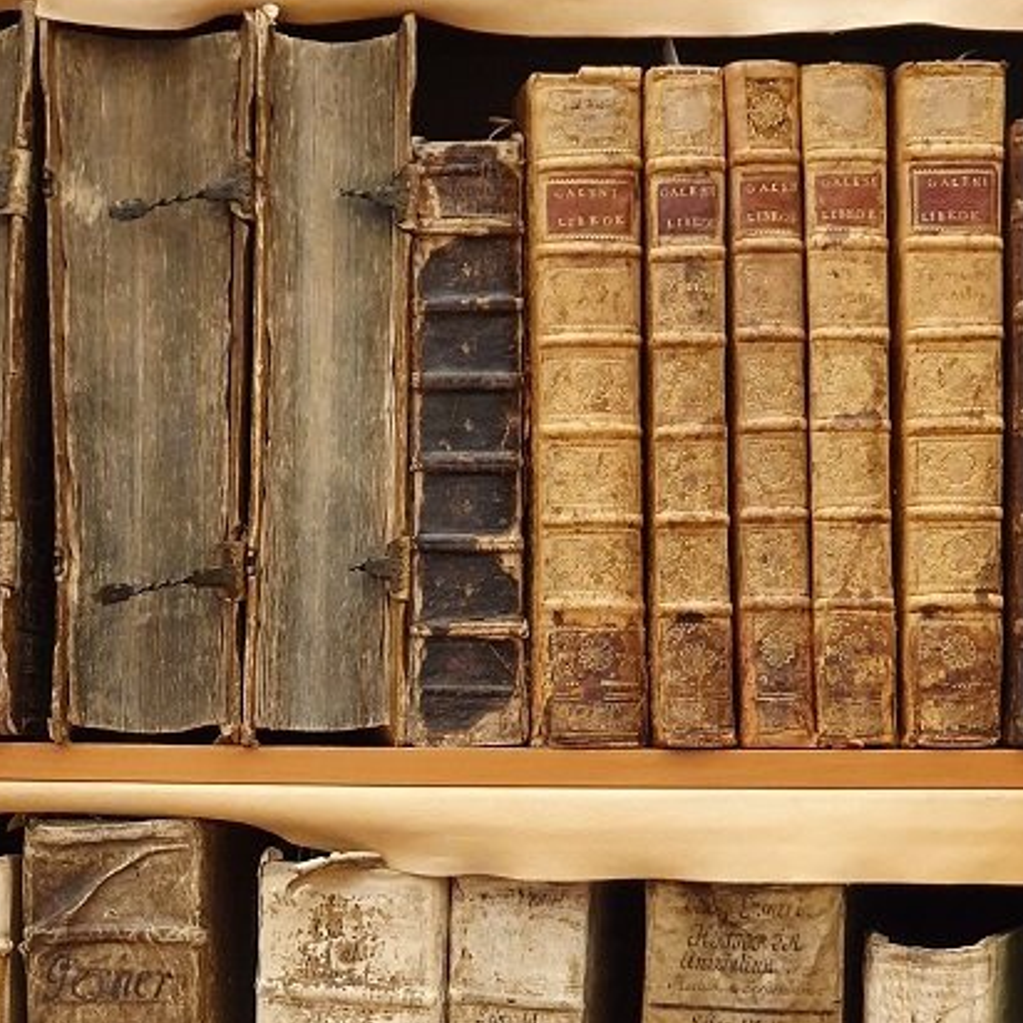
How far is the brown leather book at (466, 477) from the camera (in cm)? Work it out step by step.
Endpoints: (466, 142), (466, 744)
Physical size ≈ 32.0 cm
Size in pixels = 744 - 142 = 602 px
Focal length ≈ 2220 px
Depth = focal length × physical size / size in pixels = 2220 × 32.0 / 602 = 118.0 cm
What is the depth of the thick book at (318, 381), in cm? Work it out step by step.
Endpoints: (336, 38), (323, 738)
Physical size ≈ 37.2 cm
Size in pixels = √((336 - 323)² + (738 - 38)²) = 700 px
Depth = focal length × physical size / size in pixels = 2220 × 37.2 / 700 = 118.0 cm
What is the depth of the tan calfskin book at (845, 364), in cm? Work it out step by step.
Endpoints: (841, 63), (858, 746)
Physical size ≈ 35.6 cm
Size in pixels = √((858 - 841)² + (746 - 63)²) = 683 px
Depth = focal length × physical size / size in pixels = 2220 × 35.6 / 683 = 115.7 cm
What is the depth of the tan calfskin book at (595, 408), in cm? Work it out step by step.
Endpoints: (586, 68), (595, 749)
Physical size ≈ 35.8 cm
Size in pixels = √((595 - 586)² + (749 - 68)²) = 681 px
Depth = focal length × physical size / size in pixels = 2220 × 35.8 / 681 = 116.7 cm
